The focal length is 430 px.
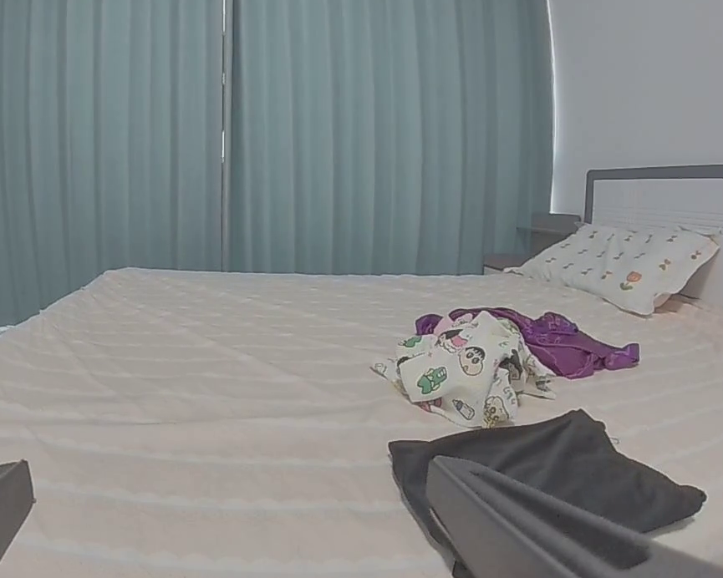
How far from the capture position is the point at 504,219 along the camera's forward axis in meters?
2.23

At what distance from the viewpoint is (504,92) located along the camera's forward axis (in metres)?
2.07

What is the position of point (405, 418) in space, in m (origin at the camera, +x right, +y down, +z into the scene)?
(0.065, 0.176, 0.604)

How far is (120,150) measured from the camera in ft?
5.55

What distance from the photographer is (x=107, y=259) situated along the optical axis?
178.1 centimetres

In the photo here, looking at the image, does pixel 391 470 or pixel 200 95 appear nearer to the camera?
pixel 391 470

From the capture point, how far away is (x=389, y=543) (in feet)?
1.21

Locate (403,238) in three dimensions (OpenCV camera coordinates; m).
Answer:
(0.201, -0.236, 2.097)

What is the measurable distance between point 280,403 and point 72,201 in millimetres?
1719

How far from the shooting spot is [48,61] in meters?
1.51

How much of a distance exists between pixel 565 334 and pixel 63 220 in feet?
6.59

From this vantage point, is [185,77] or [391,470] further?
[185,77]

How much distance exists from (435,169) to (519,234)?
58.0cm

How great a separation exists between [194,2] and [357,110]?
91.6 cm

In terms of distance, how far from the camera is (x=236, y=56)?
5.694 ft

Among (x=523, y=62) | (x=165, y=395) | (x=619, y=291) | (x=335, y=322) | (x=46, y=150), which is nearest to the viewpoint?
(x=165, y=395)

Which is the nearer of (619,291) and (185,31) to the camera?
(619,291)

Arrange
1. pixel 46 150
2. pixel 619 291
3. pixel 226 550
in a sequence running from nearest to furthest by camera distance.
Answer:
pixel 226 550, pixel 619 291, pixel 46 150

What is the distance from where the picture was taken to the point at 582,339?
837mm

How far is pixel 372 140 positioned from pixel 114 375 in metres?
1.65

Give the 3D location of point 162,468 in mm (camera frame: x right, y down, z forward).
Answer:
(-202, 199, 413)

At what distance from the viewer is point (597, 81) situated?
5.874 ft

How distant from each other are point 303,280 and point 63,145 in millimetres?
1321
